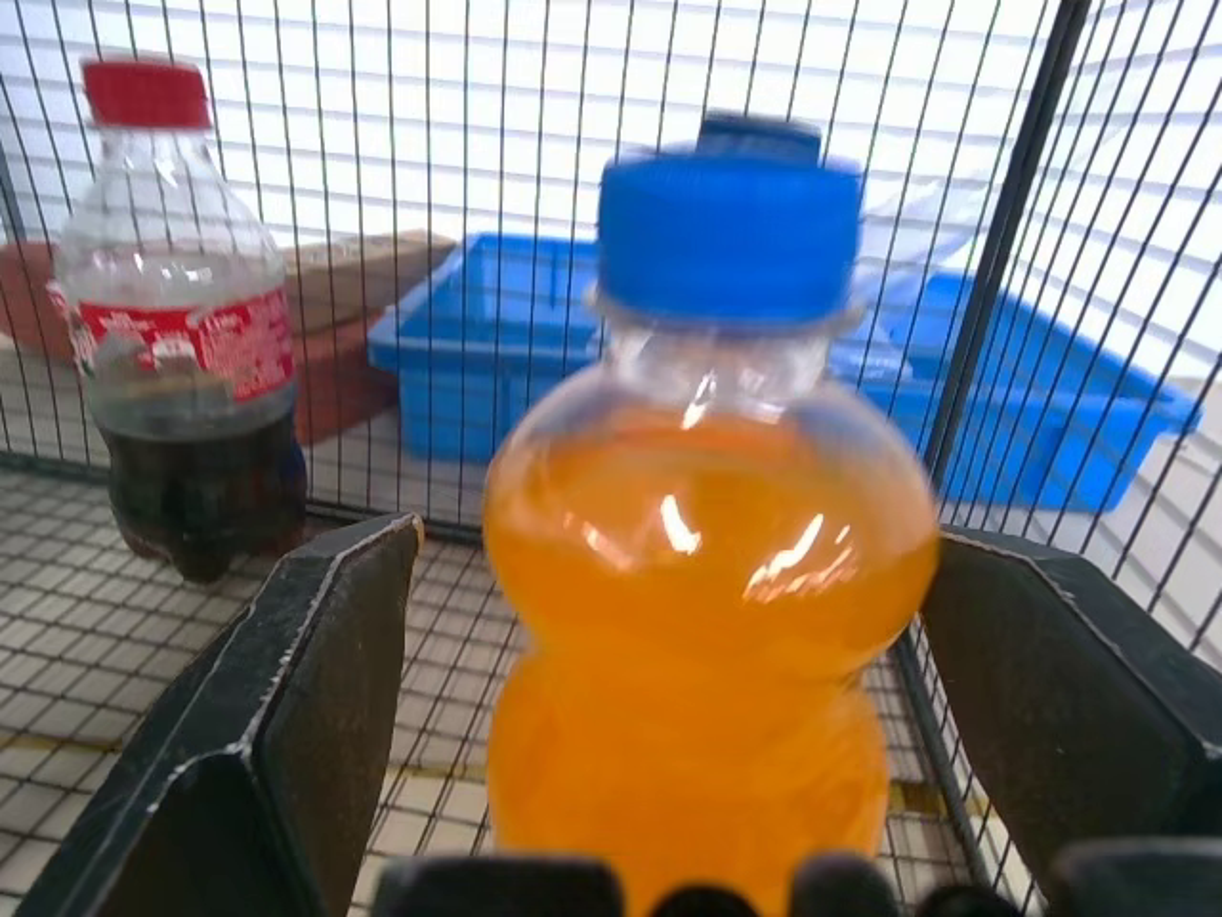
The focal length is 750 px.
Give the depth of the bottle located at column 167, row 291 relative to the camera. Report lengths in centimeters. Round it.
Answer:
Along the camera's viewing axis, the bottle located at column 167, row 291 is 22 centimeters out.
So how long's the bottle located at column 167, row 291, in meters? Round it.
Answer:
The true length of the bottle located at column 167, row 291, not its pixel size, is 0.15 meters.
